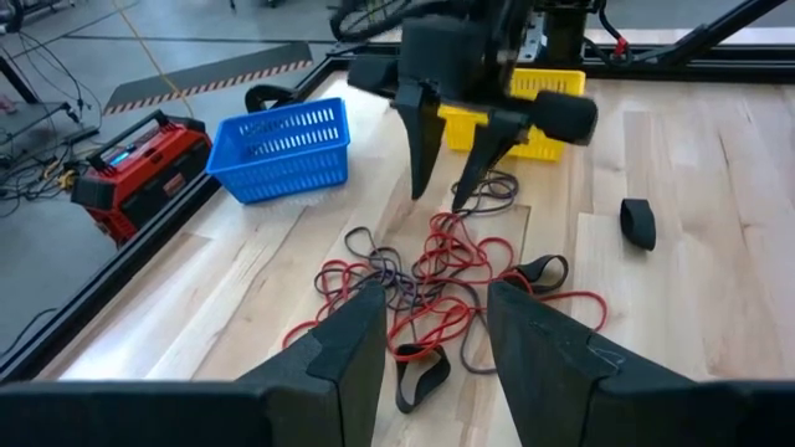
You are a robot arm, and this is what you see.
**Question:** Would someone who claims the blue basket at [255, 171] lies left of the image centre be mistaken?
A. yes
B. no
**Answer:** B

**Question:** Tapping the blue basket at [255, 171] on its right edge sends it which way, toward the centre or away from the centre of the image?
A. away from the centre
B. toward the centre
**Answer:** A

